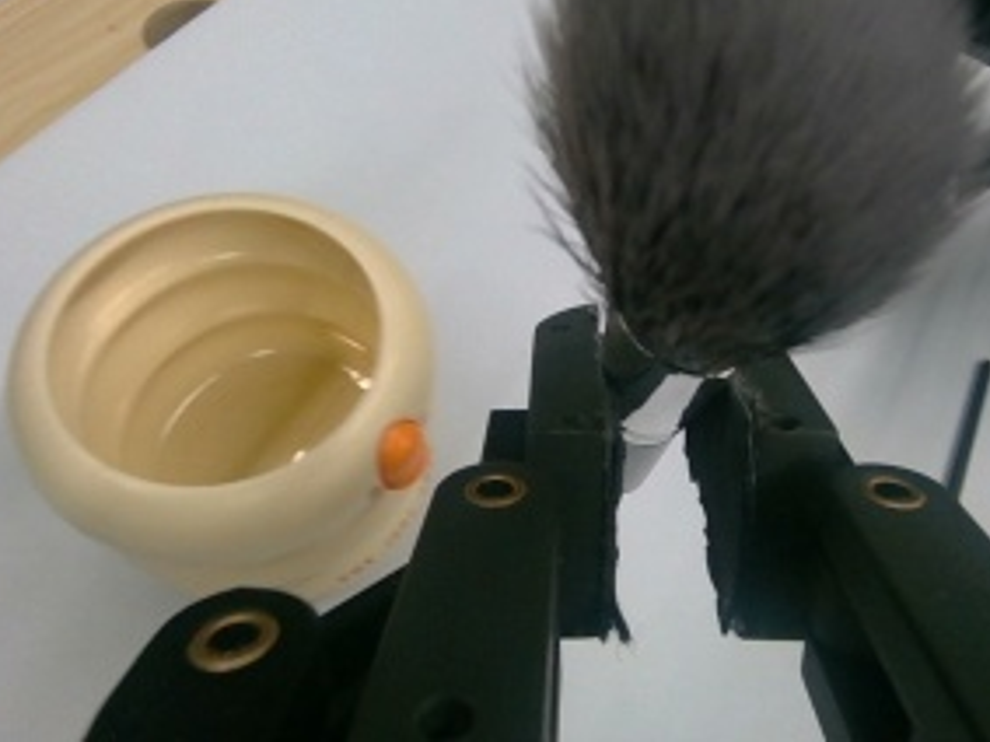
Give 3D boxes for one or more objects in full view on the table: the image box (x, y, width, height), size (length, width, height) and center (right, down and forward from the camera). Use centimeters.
1. cream ceramic bowl: [10, 196, 424, 402]; [9.6, 9.3, 10.0]; [-6.8, 1.6, 23.8] cm

